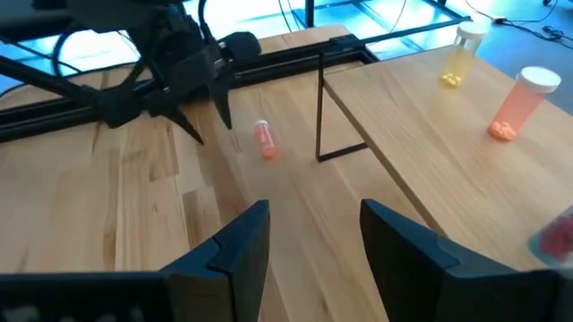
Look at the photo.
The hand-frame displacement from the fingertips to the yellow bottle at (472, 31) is 16.0 cm to the right, 7.5 cm up and 20.4 cm forward.
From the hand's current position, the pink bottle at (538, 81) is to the right.
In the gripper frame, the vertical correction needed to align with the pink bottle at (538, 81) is 3.5 cm up.
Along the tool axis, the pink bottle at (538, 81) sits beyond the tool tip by 13.0 cm.
